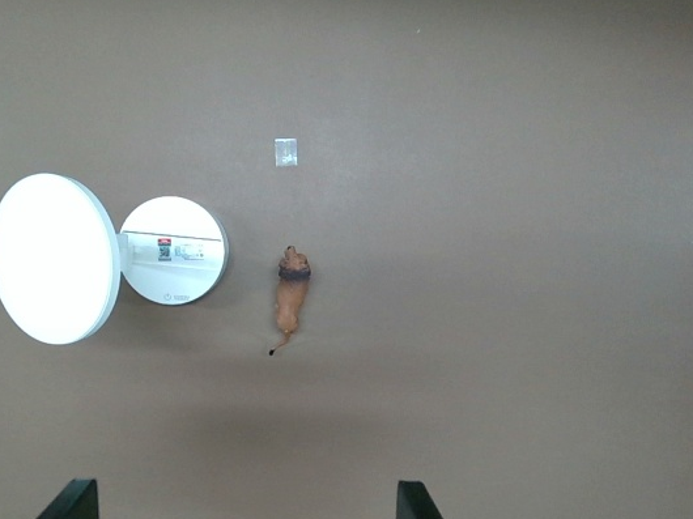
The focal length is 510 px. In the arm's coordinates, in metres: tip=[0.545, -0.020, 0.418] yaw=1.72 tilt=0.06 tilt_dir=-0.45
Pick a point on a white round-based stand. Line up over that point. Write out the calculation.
White round-based stand: at (58, 255)
Going straight down, the gripper lands at: (284, 308)
Gap right in the image ≈ -0.146 m
Gap up in the image ≈ 0.071 m
Image right, in the arm's axes = (cos(yaw), sin(yaw)) = (cos(1.72), sin(1.72)) = (-0.149, 0.989)
Image up, in the arm's axes = (-sin(yaw), cos(yaw)) = (-0.989, -0.149)
Move = gap right × image right + gap up × image up = -0.146 × (-0.149, 0.989) + 0.071 × (-0.989, -0.149) = (-0.048, -0.155) m
New position = tip + move = (0.545, -0.020) + (-0.048, -0.155) = (0.497, -0.175) m
Distance to move = √((-0.048)² + (-0.155)²) = 0.162 m
Already lined up (within 0.02 m)? 0.162 ≥ 0.02, so no
